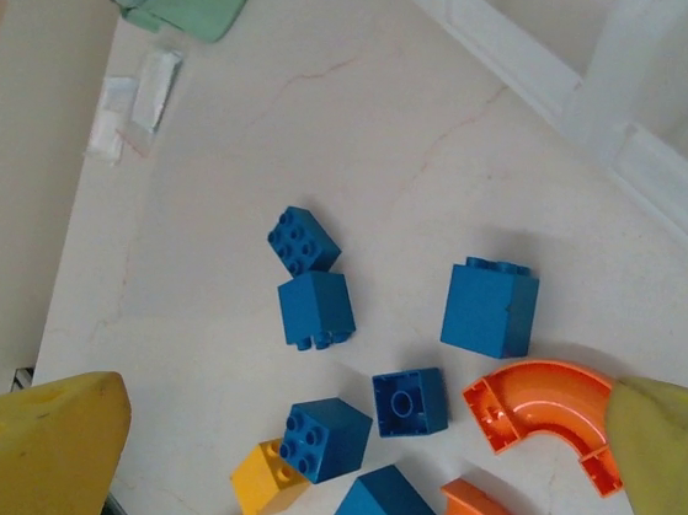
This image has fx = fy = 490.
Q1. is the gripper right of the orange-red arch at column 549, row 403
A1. Nope.

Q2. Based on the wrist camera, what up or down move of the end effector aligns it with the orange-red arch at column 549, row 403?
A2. Down: 9.5 centimetres.

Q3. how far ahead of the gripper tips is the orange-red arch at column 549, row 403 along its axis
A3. Approx. 8.7 centimetres.

